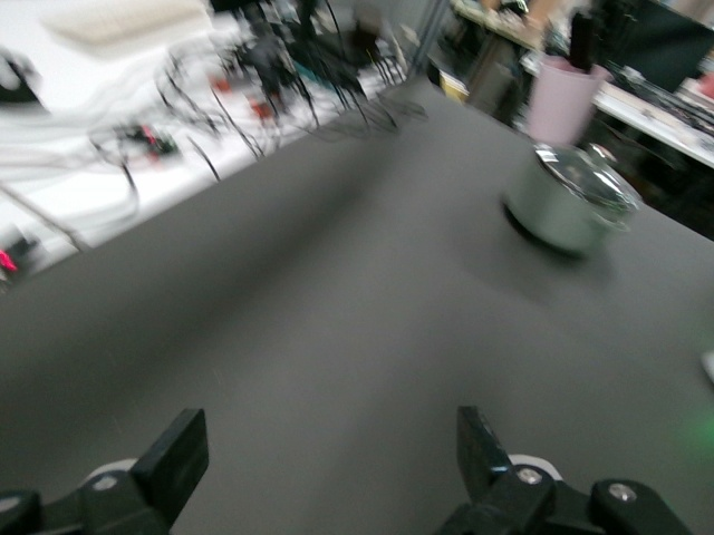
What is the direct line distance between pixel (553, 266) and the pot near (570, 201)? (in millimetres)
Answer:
135 millimetres.
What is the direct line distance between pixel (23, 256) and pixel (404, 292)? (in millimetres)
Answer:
499 millimetres.
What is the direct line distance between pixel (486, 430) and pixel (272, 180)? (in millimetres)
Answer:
697 millimetres.
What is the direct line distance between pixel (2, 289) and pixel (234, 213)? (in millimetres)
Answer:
304 millimetres.
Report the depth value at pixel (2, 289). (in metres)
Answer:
0.47 metres.
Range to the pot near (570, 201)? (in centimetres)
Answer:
84 centimetres.
